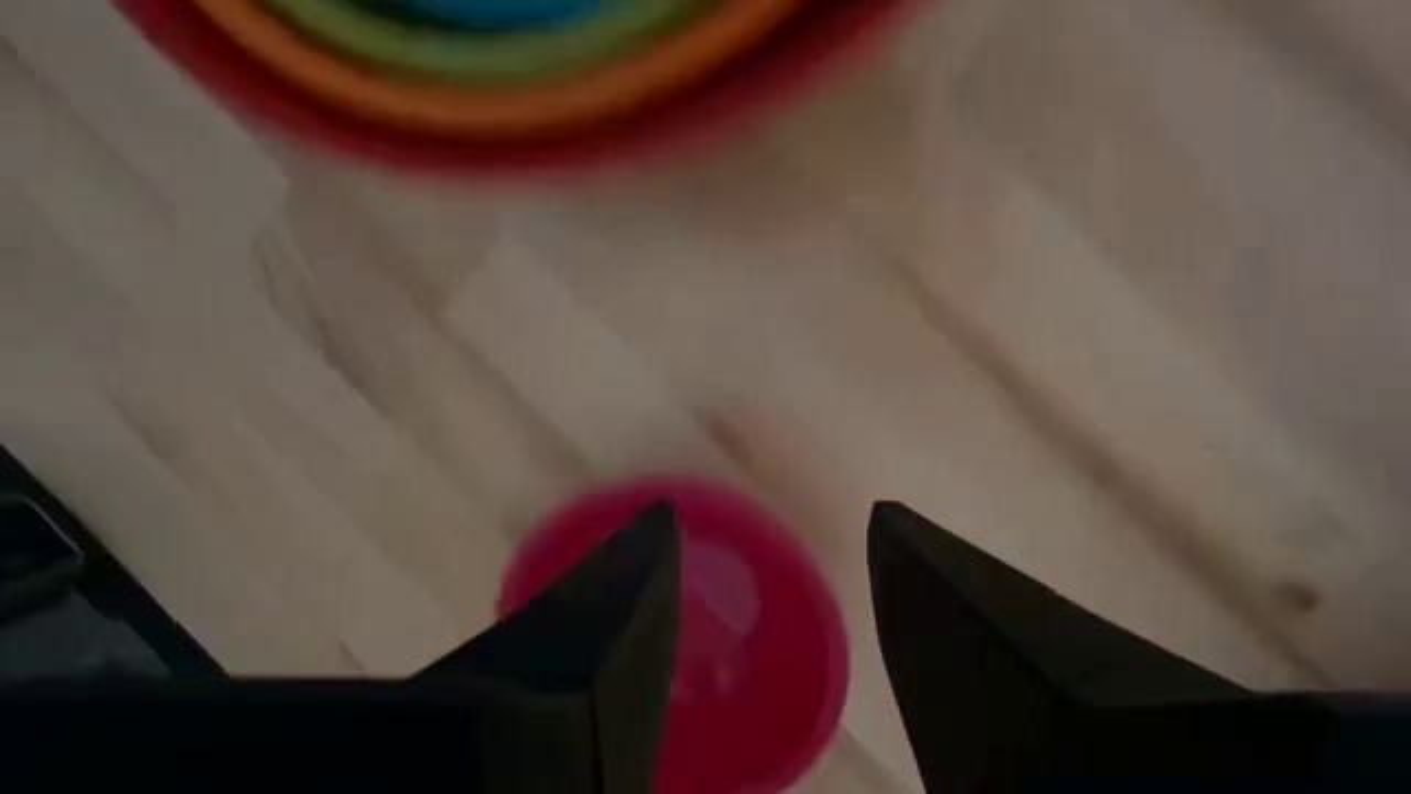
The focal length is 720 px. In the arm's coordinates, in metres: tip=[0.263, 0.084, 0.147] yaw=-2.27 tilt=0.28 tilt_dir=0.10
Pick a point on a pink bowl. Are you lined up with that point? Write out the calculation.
Pink bowl: pixel (761, 647)
Where the gripper would land: (828, 381)
Error right in the picture: about -0.019 m
Error up in the picture: about -0.091 m
Picture right, in the arm's axes = (cos(yaw), sin(yaw)) = (cos(-2.27), sin(-2.27)) = (-0.644, -0.765)
Picture up, in the arm's axes = (-sin(yaw), cos(yaw)) = (0.765, -0.644)
Move = error right * picture right + error up * picture up = -0.019 * (-0.644, -0.765) + (-0.091) * (0.765, -0.644) = (-0.057, 0.073) m
New position = tip + move = (0.263, 0.084) + (-0.057, 0.073) = (0.206, 0.157) m
Distance to move = sqrt((-0.057)^2 + 0.073^2) = 0.093 m
Lined up (within 0.02 m)? 0.093 >= 0.02, so no
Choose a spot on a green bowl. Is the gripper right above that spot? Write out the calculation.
Green bowl: pixel (464, 56)
Where the gripper would land: (828, 381)
Error right in the picture: about -0.137 m
Error up in the picture: about 0.119 m
Picture right, in the arm's axes = (cos(yaw), sin(yaw)) = (cos(-2.27), sin(-2.27)) = (-0.644, -0.765)
Picture up, in the arm's axes = (-sin(yaw), cos(yaw)) = (0.765, -0.644)
Move = error right * picture right + error up * picture up = -0.137 * (-0.644, -0.765) + 0.119 * (0.765, -0.644) = (0.179, 0.028) m
New position = tip + move = (0.263, 0.084) + (0.179, 0.028) = (0.442, 0.112) m
Distance to move = sqrt(0.179^2 + 0.028^2) = 0.181 m
Lined up (within 0.02 m)? 0.181 >= 0.02, so no
